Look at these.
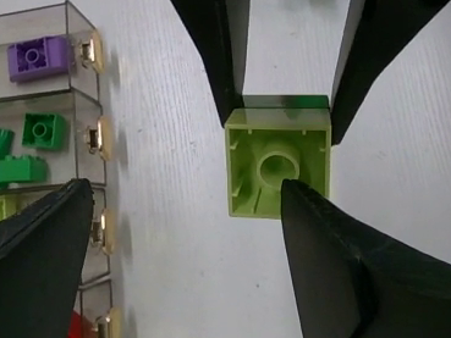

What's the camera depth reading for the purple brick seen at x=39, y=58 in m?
0.437 meters or so.
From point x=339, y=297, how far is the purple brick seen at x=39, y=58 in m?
Roughly 0.416 meters.
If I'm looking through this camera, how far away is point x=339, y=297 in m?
That's 0.092 meters.
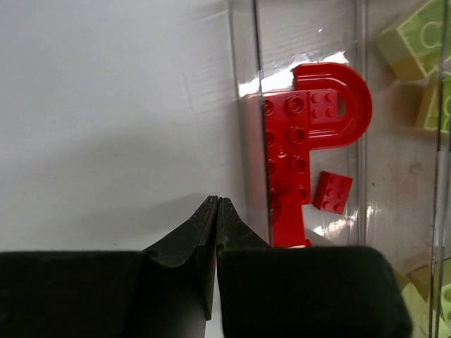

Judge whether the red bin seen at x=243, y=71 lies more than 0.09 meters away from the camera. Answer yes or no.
Yes
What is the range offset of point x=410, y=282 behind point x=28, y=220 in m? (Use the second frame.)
About 0.034 meters further away.
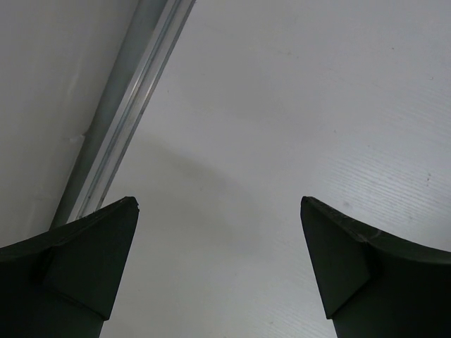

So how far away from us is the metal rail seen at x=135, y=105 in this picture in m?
Roughly 0.342 meters.
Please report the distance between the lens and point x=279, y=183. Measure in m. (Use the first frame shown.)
I'd say 0.159 meters.
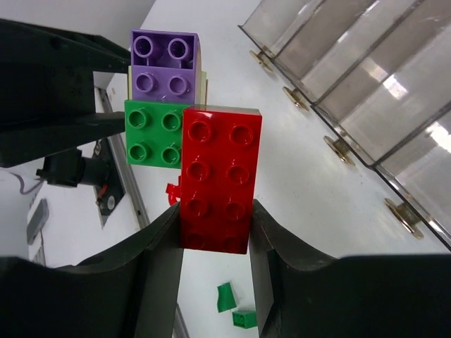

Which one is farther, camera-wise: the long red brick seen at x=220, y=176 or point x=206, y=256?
The farther one is point x=206, y=256.
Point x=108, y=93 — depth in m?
0.734 meters or so.
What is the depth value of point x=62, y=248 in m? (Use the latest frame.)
It's 0.776 meters away.
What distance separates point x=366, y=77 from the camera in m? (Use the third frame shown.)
About 0.281 meters from the camera.
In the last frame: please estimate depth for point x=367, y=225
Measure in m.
Approximately 0.269 meters.
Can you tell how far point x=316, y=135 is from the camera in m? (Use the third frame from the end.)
Depth: 0.158 meters.
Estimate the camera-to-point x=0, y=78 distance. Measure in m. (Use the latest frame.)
I'd estimate 0.167 meters.
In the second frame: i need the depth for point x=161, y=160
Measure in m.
It's 0.164 meters away.
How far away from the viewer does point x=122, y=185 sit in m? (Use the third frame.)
0.325 meters.
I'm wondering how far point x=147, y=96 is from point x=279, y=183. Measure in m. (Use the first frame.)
Approximately 0.309 meters.
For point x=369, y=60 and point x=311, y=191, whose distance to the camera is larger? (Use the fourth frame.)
Looks like point x=311, y=191.
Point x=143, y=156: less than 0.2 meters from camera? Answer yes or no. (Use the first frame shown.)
No
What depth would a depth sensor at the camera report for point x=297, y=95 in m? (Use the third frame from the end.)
It's 0.147 meters away.
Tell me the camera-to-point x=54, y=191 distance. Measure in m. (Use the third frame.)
The camera is 0.380 meters from point x=54, y=191.
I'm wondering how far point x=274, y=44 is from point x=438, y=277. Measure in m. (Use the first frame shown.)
Straight line: 0.383 meters.
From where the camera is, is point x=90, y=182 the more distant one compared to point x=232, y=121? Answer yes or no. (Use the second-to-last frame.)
Yes
